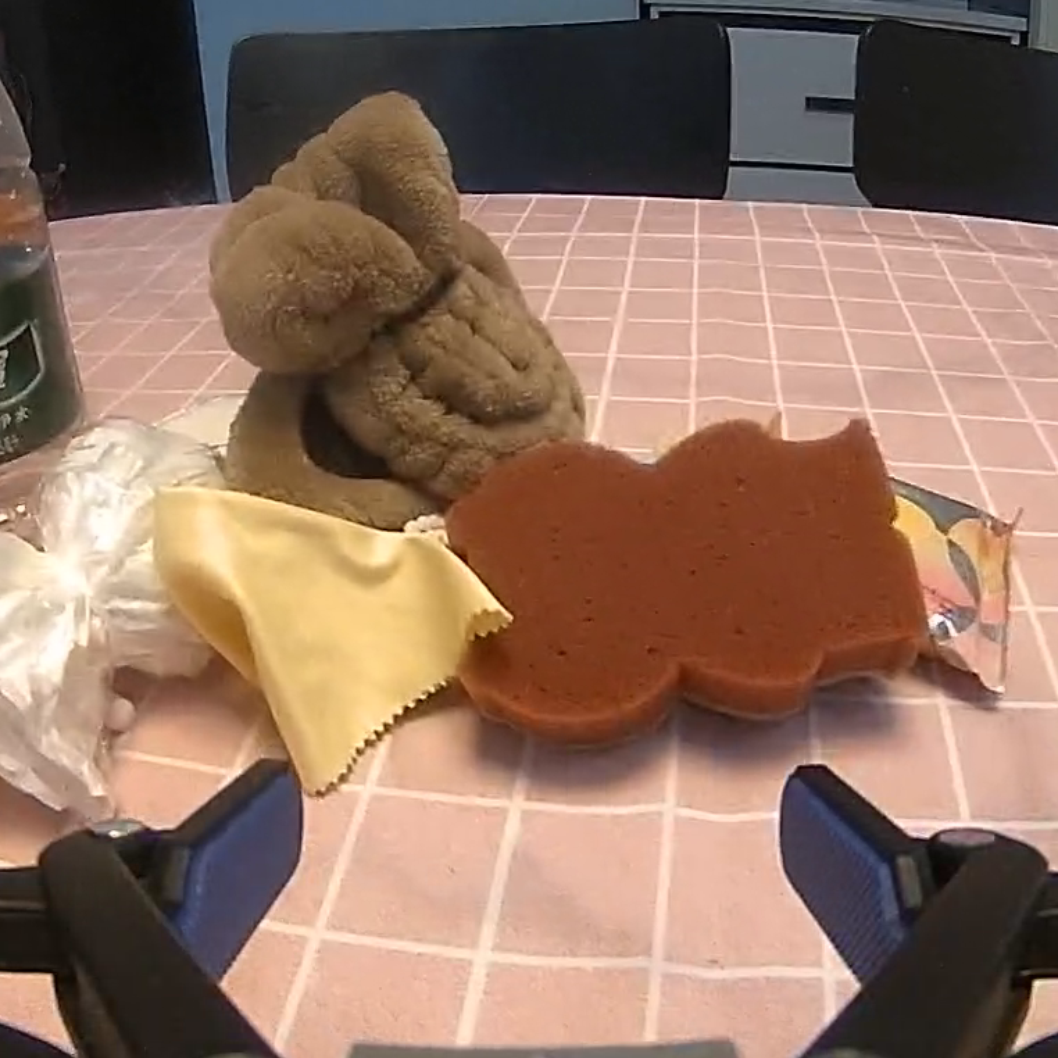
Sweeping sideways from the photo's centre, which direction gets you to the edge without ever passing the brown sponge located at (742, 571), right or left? left
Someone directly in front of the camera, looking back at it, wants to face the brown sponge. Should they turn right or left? left
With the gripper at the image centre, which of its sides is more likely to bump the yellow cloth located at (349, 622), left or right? left
